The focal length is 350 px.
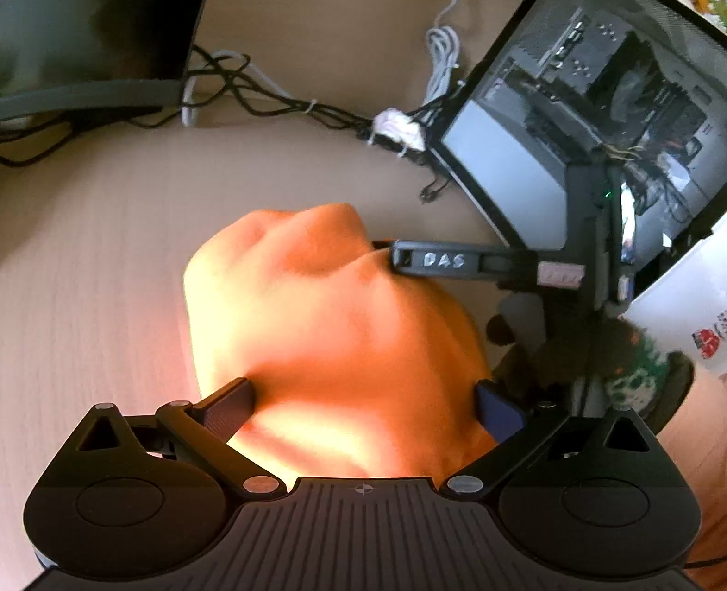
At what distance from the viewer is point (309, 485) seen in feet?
0.196

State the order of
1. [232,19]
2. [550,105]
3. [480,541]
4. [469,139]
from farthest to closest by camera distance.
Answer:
[469,139] → [550,105] → [232,19] → [480,541]

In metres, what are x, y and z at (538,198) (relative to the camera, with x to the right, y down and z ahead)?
(0.205, -0.114, 0.360)

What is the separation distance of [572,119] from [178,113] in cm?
44.0

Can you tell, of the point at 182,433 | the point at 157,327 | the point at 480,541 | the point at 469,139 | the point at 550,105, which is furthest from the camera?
the point at 469,139

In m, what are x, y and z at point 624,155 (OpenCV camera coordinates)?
(0.276, -0.150, 0.269)

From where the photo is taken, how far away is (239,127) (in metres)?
0.338

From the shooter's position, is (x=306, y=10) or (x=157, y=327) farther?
(x=306, y=10)

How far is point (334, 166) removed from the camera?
1.210 feet

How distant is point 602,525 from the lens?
4.1 centimetres

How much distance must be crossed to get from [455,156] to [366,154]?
0.438 ft

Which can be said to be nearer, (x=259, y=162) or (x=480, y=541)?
(x=480, y=541)

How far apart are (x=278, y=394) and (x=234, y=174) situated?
236mm

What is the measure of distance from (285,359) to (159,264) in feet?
0.454

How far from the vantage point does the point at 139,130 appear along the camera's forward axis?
0.884 ft

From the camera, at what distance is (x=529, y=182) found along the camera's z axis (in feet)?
1.210

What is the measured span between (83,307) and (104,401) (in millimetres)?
63

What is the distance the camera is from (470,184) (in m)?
0.439

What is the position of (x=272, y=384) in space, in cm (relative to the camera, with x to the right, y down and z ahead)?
(-3.6, 3.4, 13.0)

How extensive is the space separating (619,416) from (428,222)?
1.090 feet

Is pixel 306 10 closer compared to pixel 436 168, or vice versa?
pixel 306 10

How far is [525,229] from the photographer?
37.9cm

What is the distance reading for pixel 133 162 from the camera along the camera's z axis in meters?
0.244
